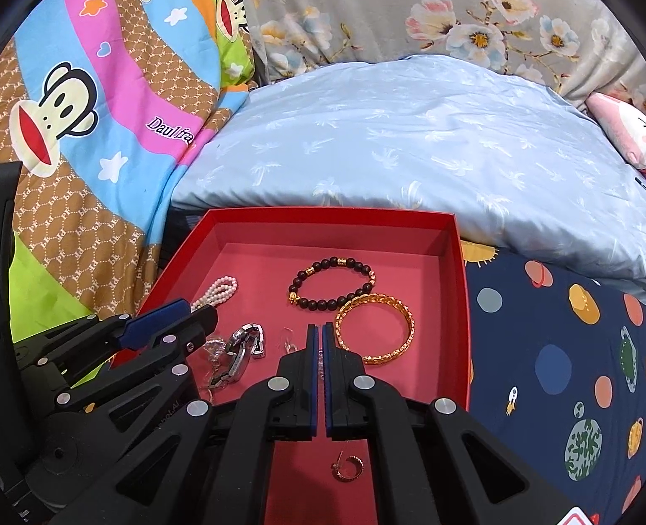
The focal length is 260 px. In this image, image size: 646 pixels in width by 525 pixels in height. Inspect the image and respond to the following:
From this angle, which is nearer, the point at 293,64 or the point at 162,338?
the point at 162,338

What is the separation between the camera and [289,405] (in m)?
0.070

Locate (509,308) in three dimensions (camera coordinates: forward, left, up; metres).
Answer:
(0.173, -0.155, -0.037)

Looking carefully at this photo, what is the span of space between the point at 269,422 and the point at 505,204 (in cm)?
25.6

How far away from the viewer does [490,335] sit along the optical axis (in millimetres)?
163

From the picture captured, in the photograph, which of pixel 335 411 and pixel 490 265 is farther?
pixel 490 265

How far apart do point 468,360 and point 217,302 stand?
0.668 feet

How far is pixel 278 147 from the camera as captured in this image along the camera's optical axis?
1.112 ft

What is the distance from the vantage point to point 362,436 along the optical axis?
0.210 ft

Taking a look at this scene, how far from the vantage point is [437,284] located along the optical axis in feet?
0.659

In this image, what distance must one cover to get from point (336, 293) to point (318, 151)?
19.4cm

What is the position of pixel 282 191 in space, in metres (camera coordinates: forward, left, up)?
(0.266, 0.042, 0.075)

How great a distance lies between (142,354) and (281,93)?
0.719 meters

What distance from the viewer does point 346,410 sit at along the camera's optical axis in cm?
6.9

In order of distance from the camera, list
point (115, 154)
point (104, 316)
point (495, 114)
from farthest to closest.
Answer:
point (495, 114) > point (115, 154) > point (104, 316)

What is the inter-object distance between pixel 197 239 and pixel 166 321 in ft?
0.397

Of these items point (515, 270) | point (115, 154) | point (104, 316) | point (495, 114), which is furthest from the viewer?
point (495, 114)

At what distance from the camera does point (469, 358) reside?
0.364 ft

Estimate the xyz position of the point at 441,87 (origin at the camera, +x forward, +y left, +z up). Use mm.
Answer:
(510, -308, 457)

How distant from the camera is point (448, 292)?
17.7 centimetres

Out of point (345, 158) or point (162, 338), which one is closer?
point (162, 338)

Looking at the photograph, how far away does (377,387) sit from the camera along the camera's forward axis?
72 mm

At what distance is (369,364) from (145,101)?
58.4 cm
